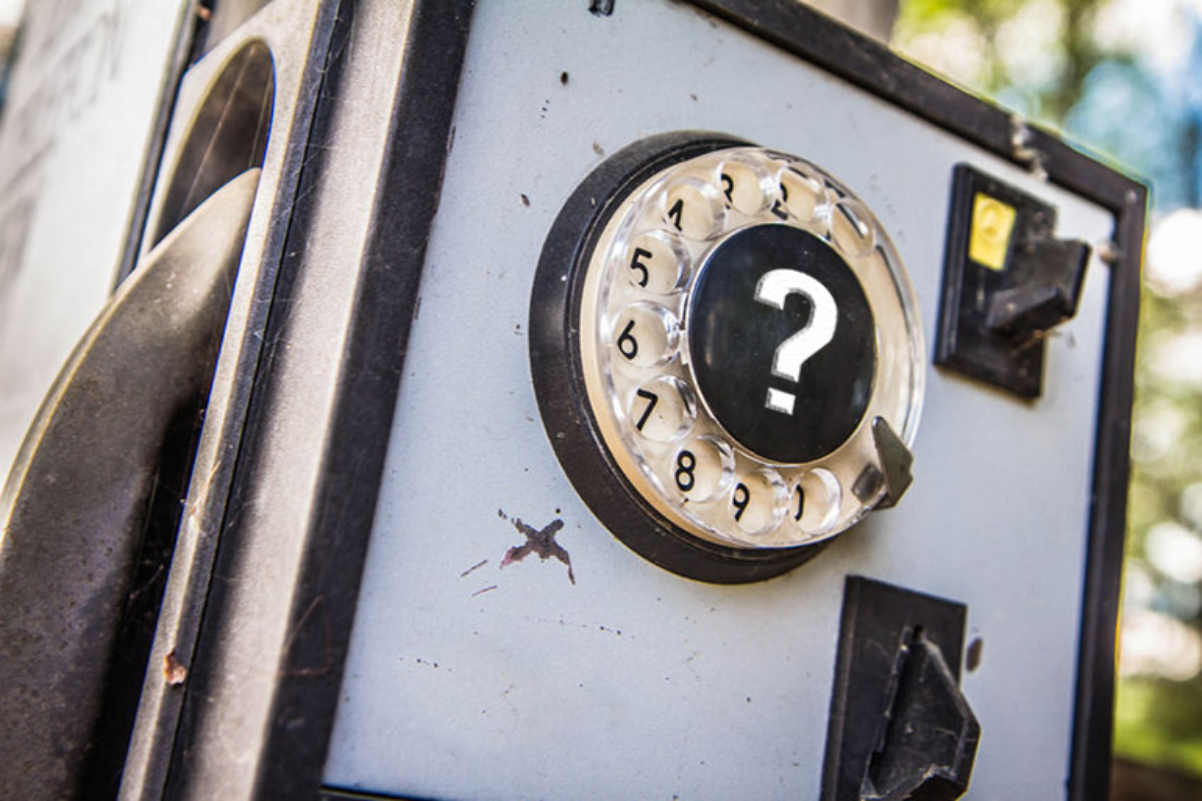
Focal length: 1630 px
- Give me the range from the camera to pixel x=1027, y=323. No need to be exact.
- 0.36m.
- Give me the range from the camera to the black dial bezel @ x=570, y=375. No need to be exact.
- 0.30m.
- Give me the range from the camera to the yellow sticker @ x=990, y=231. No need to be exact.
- 0.36m.
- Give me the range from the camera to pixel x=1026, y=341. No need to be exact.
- 0.36m.
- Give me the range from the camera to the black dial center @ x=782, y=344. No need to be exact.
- 0.31m.
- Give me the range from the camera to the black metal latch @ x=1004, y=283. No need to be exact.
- 0.36m.
